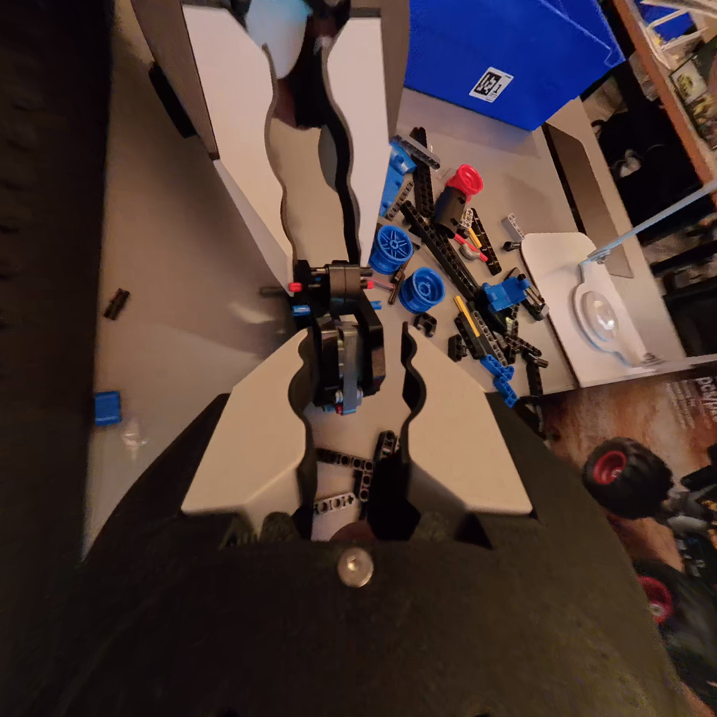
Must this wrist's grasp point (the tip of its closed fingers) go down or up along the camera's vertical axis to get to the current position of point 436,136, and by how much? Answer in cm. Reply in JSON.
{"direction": "up", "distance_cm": 22.3}

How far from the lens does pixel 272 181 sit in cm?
12.6

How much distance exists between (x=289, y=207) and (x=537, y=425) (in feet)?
0.872

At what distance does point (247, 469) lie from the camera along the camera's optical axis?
0.069 meters

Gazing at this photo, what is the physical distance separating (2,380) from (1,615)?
8.0cm

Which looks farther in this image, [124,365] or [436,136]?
[436,136]

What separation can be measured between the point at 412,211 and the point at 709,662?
35.4 cm

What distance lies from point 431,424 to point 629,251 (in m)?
0.580

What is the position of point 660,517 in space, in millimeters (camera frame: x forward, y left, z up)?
(200, -201, -106)

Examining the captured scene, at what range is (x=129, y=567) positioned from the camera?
0.172 ft

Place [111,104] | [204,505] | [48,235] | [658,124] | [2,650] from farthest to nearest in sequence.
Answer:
[658,124], [111,104], [48,235], [2,650], [204,505]

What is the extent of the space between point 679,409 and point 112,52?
1.380 feet

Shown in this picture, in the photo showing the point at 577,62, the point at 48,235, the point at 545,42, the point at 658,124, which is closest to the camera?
the point at 48,235

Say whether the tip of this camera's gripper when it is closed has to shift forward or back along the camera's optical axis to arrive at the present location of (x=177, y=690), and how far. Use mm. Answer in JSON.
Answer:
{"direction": "back", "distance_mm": 115}

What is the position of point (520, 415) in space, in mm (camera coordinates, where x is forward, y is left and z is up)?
(256, -138, -48)

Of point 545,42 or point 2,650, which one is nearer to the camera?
point 2,650

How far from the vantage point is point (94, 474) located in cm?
13.3

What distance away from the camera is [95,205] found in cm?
15.4

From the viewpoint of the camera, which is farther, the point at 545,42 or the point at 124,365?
the point at 545,42

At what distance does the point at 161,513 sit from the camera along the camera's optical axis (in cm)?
6.0

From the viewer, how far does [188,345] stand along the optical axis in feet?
0.535

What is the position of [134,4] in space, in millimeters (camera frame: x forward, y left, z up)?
(92, 69, 108)

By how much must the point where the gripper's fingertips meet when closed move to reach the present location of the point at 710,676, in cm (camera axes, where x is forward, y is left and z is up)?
(2.8, -21.1, -20.6)

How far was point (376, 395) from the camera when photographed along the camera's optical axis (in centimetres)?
20.5

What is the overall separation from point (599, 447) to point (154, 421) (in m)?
0.299

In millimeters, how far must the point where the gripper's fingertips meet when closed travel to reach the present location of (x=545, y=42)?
383

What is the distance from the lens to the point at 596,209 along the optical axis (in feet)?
1.484
